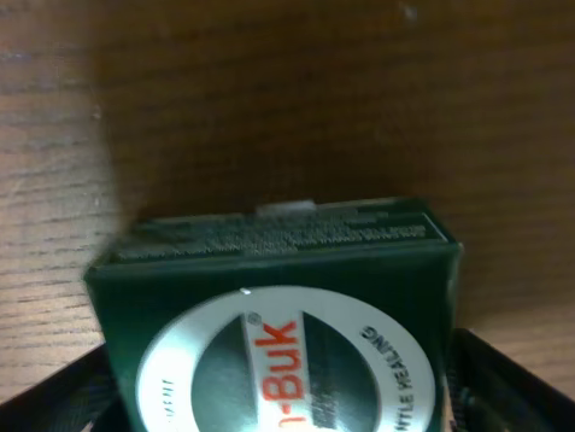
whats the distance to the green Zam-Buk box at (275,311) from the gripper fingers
0.037 m

